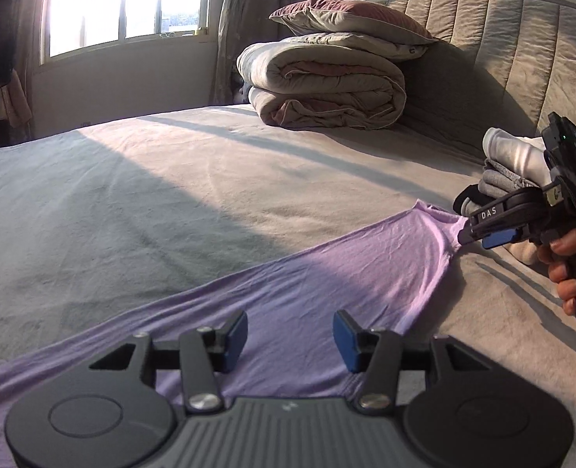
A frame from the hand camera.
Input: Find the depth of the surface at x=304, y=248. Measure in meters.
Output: 0.312 meters.
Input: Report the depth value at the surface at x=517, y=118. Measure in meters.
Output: 0.592 meters.
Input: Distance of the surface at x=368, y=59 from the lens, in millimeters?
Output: 800 millimeters.
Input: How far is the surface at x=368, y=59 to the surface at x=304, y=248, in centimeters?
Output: 79.9 centimeters.
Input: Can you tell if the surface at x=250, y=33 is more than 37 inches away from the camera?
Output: Yep.
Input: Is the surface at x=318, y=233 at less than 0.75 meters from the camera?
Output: Yep.
